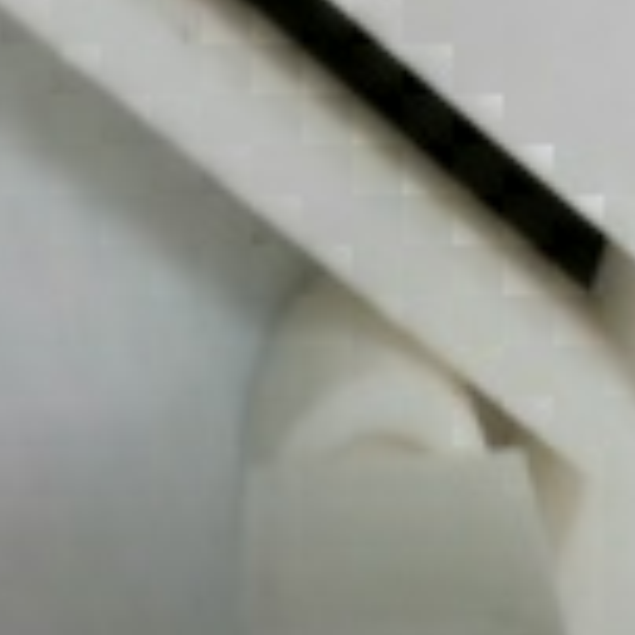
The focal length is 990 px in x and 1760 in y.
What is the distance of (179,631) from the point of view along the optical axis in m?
0.146

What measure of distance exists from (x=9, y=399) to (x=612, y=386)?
80mm

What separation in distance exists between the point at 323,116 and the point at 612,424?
0.039 m

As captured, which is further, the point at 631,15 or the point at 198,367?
the point at 198,367

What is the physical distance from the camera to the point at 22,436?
0.139 m

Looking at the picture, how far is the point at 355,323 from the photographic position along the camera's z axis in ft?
0.326

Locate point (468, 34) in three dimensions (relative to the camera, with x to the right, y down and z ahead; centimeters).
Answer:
(1.6, -1.7, 10.4)

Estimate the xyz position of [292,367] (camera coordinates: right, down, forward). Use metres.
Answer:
(-0.003, 0.003, 0.102)

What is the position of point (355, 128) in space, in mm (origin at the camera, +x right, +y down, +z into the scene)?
(4, -12, 116)

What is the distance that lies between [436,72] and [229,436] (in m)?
0.049

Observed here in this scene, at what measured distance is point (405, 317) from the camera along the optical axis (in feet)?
0.362

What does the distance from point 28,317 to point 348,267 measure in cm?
5.0

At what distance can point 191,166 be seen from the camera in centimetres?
13.3

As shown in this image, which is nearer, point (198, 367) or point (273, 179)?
point (273, 179)

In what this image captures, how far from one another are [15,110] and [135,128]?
0.050 feet

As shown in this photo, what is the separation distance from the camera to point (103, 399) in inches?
5.46

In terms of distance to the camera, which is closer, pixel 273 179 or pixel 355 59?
pixel 273 179

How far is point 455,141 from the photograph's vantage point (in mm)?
135

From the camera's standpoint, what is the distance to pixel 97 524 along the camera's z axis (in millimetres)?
142

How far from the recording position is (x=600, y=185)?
108mm

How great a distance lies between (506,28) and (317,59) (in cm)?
3.3
